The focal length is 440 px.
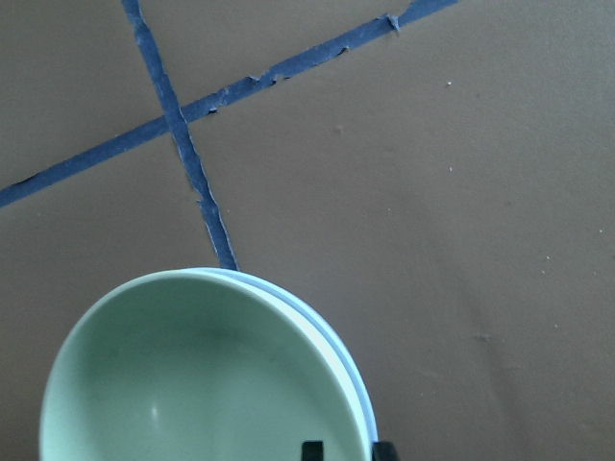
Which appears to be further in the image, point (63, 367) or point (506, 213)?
point (506, 213)

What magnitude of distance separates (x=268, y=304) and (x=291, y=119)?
0.100m

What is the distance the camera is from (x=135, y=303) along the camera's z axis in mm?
190

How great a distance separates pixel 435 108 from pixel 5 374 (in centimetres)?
28.2

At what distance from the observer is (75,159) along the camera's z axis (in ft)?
0.833

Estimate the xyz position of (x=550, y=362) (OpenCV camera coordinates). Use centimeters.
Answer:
(11.6, 6.5, 21.4)

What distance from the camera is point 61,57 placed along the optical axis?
0.843 ft

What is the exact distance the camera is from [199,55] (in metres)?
0.245

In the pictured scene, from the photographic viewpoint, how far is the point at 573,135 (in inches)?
8.52

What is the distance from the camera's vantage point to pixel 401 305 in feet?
0.738

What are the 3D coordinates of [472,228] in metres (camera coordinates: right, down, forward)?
(0.081, 0.000, 0.221)

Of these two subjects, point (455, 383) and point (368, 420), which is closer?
point (368, 420)

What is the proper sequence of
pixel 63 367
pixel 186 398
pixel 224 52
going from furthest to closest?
pixel 224 52 → pixel 186 398 → pixel 63 367

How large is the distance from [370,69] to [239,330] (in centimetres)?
14.7

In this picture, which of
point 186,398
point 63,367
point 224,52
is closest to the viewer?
point 63,367

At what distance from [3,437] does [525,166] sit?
1.056ft

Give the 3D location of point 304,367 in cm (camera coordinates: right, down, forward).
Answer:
(-0.2, 6.2, 19.8)

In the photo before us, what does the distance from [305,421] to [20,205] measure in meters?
0.202

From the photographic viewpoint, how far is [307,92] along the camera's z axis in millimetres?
236

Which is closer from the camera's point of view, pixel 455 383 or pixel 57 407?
pixel 57 407

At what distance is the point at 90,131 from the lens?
25.3 centimetres

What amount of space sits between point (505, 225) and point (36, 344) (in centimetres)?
26.4

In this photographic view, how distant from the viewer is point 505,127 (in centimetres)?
22.1
